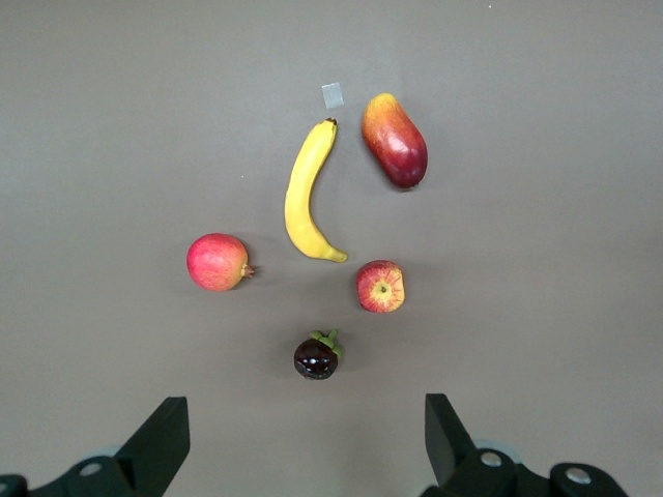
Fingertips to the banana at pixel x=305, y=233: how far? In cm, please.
Around 37.8 cm
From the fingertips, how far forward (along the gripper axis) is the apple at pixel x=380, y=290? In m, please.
Around 0.349 m
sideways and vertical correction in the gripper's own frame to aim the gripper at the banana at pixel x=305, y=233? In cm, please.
2.9 cm left, then 5.5 cm up
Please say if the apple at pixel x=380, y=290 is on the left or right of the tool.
Right
